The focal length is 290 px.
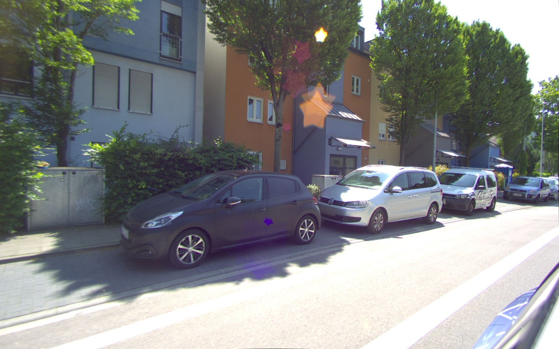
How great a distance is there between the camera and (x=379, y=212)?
24.0ft

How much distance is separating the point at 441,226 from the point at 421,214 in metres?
0.76

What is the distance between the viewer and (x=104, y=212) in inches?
280

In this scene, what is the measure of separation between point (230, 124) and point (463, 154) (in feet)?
72.2

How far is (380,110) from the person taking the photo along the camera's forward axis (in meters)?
21.1

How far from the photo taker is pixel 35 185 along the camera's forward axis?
5881mm

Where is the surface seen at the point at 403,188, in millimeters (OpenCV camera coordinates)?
(3373, 432, 7616)

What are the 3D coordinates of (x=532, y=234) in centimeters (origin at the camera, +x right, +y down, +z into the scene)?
(664, 156, 745)

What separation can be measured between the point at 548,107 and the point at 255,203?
169 ft

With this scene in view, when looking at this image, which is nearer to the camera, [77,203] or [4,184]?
[4,184]

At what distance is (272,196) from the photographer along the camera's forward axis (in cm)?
550

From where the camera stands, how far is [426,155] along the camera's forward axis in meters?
21.5

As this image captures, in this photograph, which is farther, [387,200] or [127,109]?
[127,109]

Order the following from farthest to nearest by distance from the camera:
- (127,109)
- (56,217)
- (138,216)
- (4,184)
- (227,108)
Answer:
(227,108) → (127,109) → (56,217) → (4,184) → (138,216)

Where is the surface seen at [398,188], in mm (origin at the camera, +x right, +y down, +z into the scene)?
(3229, 452, 7633)

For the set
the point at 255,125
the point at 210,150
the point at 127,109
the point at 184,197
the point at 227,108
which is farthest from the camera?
the point at 255,125

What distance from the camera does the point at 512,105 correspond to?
22.0 metres

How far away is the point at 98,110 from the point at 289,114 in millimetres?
9279

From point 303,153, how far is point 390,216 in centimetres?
845

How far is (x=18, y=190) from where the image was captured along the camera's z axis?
219 inches

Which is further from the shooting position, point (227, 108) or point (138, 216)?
point (227, 108)

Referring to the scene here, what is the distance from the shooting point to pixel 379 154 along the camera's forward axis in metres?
21.2

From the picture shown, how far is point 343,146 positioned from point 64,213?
1217cm
